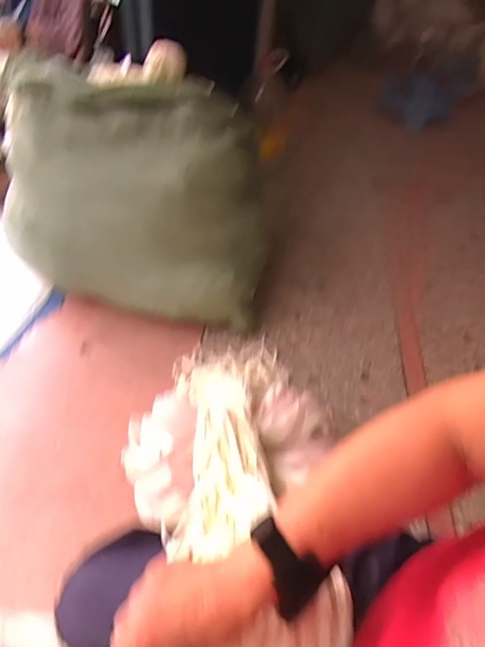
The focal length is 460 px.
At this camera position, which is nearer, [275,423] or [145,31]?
[275,423]

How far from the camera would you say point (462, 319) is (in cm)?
143.1

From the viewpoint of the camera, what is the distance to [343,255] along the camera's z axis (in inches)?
66.84

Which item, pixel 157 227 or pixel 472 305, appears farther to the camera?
pixel 472 305

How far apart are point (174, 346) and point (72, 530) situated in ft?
1.570

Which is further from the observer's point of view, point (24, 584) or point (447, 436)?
point (24, 584)

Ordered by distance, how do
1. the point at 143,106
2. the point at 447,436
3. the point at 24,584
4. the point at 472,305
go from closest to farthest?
the point at 447,436, the point at 24,584, the point at 143,106, the point at 472,305

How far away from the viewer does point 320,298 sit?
1326 mm

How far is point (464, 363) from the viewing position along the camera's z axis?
4.173ft

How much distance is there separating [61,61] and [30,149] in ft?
0.678

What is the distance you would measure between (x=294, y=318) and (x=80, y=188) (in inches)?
27.67

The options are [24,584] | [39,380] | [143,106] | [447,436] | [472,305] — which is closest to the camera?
[447,436]

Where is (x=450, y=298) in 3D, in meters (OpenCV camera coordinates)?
(0.661, -0.079, 1.456)

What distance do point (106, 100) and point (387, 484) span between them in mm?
998

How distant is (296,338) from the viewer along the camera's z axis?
1.289 m

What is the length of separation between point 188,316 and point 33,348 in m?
0.387

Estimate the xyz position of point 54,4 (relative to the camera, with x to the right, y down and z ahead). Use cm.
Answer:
(-57.4, -97.2, 138.4)

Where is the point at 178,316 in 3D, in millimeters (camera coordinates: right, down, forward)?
(-167, -17, 1199)

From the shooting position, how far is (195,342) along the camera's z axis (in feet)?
3.903

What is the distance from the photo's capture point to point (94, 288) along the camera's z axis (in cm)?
115.7

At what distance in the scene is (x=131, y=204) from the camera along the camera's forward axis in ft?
3.422

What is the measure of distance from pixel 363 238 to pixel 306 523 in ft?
4.863

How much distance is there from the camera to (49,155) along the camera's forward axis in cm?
102.1
